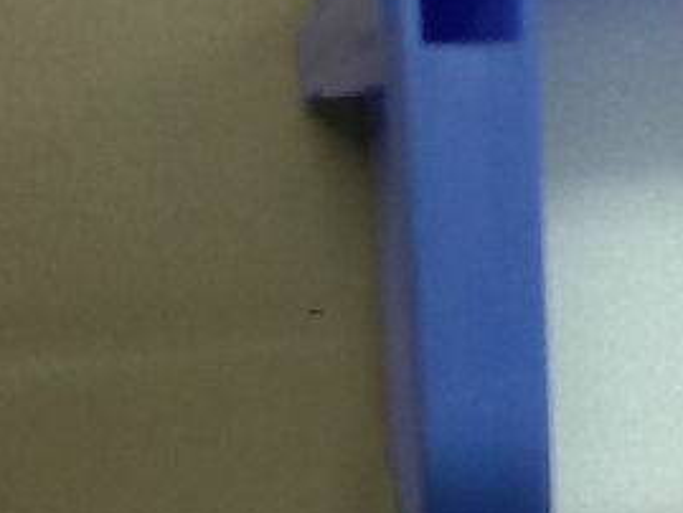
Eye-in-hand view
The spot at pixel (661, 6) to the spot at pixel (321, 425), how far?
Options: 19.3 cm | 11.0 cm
11.0 cm
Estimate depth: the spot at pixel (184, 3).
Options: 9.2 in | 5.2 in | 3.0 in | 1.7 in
9.2 in
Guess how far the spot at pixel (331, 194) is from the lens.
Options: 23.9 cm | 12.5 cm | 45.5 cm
23.9 cm
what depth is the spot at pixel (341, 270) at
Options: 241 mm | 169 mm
241 mm
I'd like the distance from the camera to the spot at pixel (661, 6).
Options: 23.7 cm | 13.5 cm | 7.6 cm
23.7 cm
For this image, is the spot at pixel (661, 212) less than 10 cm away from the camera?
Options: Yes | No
No
